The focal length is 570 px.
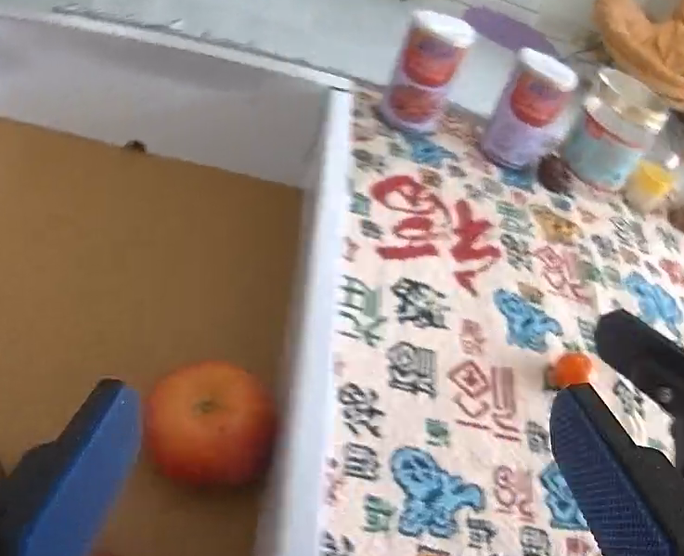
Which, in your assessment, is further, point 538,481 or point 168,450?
point 538,481

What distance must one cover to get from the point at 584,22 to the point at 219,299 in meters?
3.05

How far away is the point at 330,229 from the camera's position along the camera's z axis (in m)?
0.30

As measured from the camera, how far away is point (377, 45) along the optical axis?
2024mm

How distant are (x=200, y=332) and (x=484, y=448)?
7.66 inches

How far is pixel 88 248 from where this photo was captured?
1.189 feet

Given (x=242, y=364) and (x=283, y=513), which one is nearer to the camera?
(x=283, y=513)

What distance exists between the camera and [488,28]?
2.48 metres

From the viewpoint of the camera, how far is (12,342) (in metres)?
0.30

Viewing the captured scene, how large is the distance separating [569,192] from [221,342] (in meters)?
0.43

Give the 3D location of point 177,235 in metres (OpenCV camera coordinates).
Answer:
(-0.116, -0.029, 0.394)

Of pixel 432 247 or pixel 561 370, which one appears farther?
pixel 432 247

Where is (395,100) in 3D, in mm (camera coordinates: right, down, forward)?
(55, -180, 563)

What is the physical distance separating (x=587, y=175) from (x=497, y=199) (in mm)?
129

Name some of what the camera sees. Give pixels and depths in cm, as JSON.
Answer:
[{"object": "white box", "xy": [322, 267], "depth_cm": 28.0}, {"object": "big orange-red fruit", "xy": [211, 422], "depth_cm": 25.7}, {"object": "patterned cloth", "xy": [443, 453], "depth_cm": 34.2}]

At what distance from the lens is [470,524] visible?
1.022ft

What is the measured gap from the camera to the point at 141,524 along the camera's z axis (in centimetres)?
25.9

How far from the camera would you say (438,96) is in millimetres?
548
